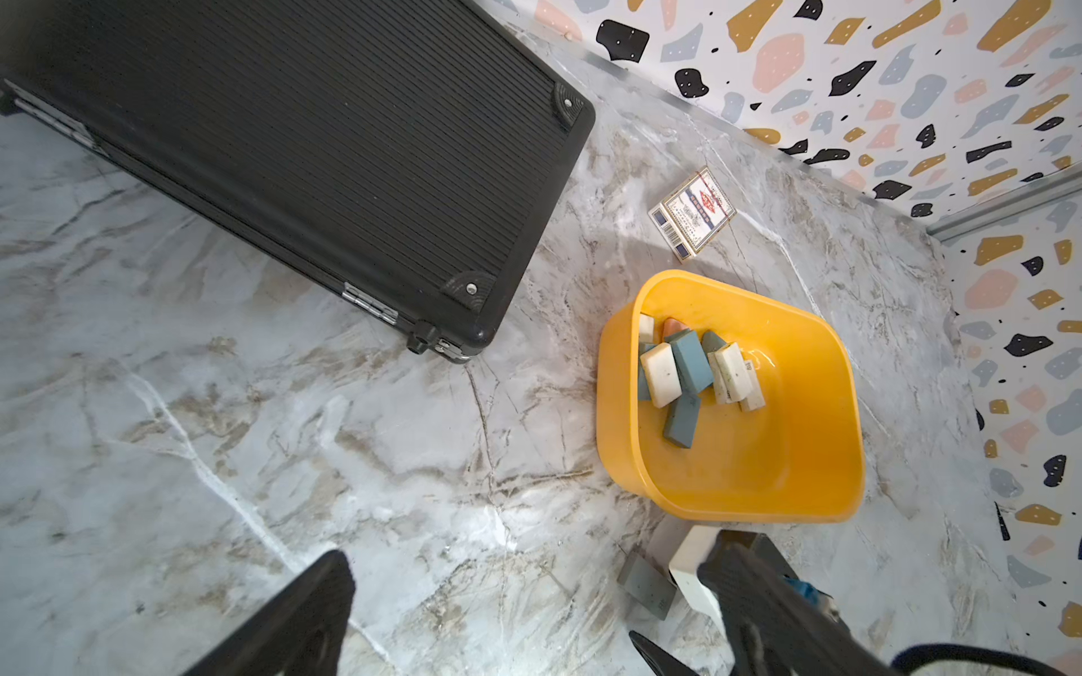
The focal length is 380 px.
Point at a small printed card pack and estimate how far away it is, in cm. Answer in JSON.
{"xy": [692, 212], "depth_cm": 36.7}
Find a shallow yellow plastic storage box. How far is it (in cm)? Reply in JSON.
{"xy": [778, 451], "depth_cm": 37.0}
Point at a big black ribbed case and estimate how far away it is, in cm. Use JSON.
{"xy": [305, 152], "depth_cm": 19.7}
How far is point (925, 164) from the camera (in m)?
0.531
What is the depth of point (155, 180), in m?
0.201
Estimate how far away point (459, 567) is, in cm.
24.3
